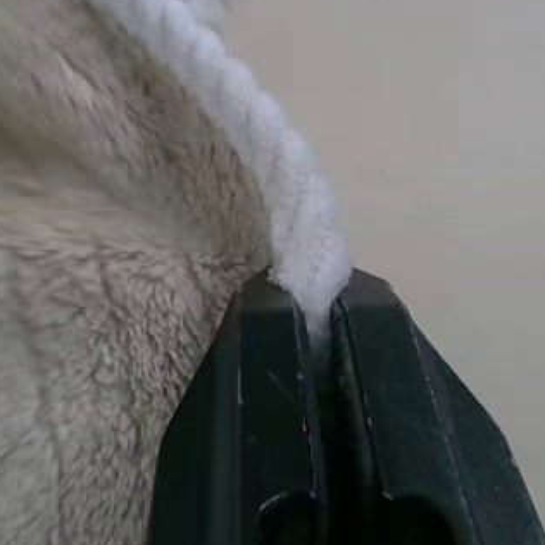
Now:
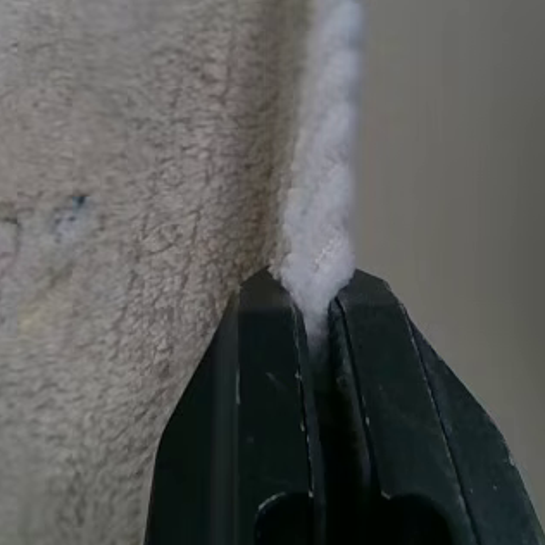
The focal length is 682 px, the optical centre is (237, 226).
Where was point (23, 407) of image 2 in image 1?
moved
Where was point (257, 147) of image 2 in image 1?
moved
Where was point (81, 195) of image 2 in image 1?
moved
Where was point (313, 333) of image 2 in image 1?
on the gripper
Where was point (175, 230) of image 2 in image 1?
moved
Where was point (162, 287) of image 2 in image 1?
moved
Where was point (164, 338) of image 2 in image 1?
moved
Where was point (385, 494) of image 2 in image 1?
on the gripper
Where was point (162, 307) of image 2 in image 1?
moved
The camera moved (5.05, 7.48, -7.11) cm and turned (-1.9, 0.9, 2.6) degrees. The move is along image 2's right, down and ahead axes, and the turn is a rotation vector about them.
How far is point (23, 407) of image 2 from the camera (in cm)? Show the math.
Same point in image 1: it moved, so can't triangulate
Depth by eye ~ 9.7 cm
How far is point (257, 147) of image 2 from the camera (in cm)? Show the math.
Same point in image 1: it moved, so can't triangulate
Depth by eye ~ 10.9 cm
